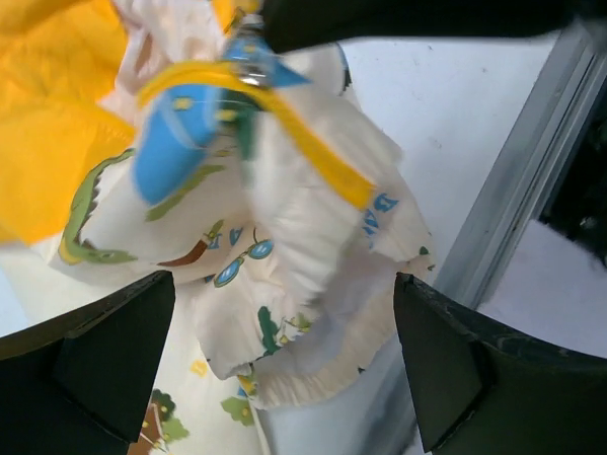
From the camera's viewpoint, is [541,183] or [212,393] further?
[541,183]

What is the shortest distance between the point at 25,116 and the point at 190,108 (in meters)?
0.24

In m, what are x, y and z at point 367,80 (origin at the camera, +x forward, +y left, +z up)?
(0.370, -0.059, 0.135)

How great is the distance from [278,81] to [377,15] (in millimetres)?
35

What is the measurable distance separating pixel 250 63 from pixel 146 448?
0.27 m

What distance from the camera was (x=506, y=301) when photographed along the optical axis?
0.35 meters

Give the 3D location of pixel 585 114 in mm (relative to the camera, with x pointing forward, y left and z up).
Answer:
(383, -268, 108)

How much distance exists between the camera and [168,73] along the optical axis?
131 mm

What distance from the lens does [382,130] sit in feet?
1.19

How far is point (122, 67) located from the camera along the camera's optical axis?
31.6cm

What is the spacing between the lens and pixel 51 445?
76mm

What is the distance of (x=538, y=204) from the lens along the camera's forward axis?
36.4cm

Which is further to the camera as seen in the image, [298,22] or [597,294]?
[597,294]

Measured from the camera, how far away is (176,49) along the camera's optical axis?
31.3cm

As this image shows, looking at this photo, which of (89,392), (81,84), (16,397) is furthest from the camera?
(81,84)

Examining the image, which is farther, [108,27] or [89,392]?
[108,27]

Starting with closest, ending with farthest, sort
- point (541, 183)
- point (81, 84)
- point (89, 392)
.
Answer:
point (89, 392) < point (81, 84) < point (541, 183)

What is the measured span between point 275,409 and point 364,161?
0.25 meters

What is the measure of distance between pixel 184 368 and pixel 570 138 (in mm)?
398

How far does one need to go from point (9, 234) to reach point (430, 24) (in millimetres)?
309

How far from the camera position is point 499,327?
92mm

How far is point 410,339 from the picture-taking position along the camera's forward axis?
127mm

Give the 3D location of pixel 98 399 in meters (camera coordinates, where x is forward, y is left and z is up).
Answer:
(0.093, 0.049, -0.042)
